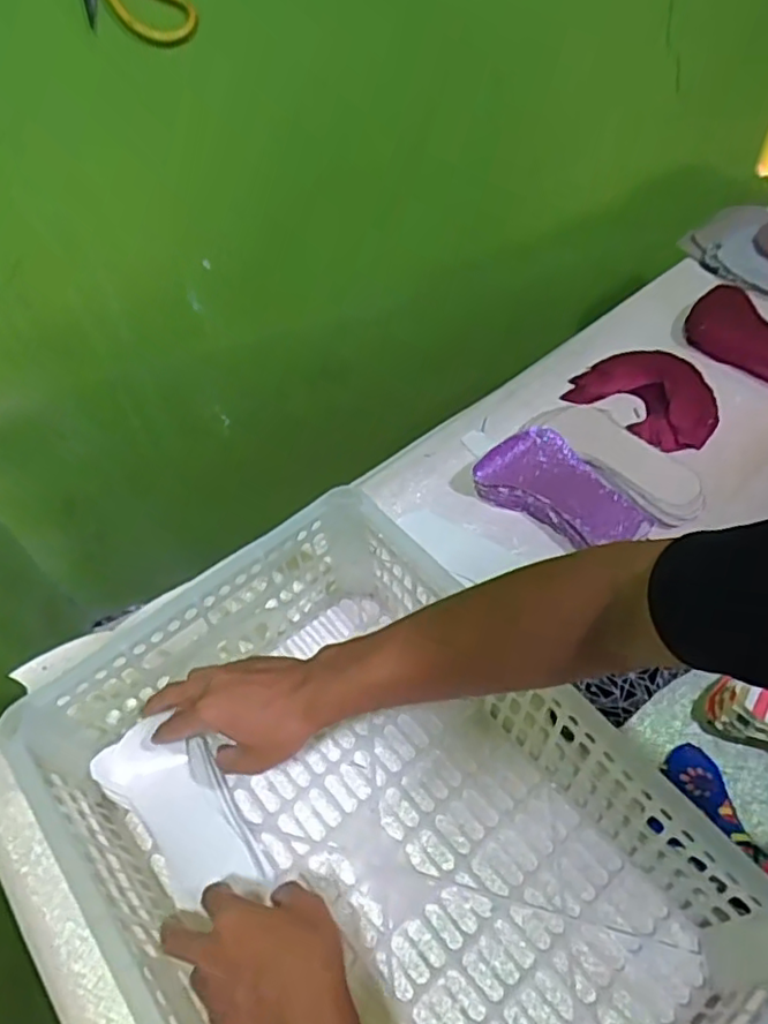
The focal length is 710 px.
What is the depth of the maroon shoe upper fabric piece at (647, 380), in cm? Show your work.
Edges: (573, 377), (704, 444)
Physical span ~ 16.9 cm
Span in pixels = sqrt((704 - 573)**2 + (444 - 377)**2) = 147 px
Depth = focal length * physical span / span in pixels = 710 * 16.9 / 147 = 81.6 cm
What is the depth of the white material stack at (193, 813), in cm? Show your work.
Edges: (144, 719), (262, 896)
Physical span ~ 16.6 cm
Span in pixels = sqrt((262 - 144)**2 + (896 - 719)**2) = 213 px
Depth = focal length * physical span / span in pixels = 710 * 16.6 / 213 = 55.3 cm
